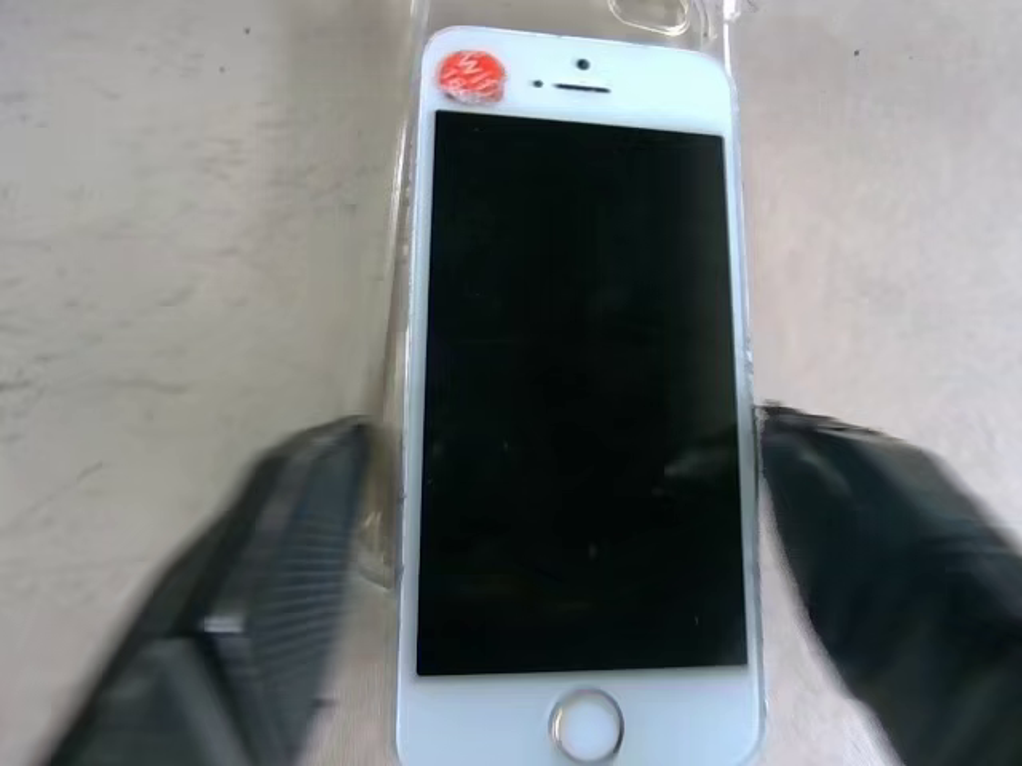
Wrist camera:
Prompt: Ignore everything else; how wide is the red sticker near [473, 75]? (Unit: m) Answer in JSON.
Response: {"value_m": 0.011}

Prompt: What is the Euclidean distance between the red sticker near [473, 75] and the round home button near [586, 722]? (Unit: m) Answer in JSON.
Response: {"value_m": 0.101}

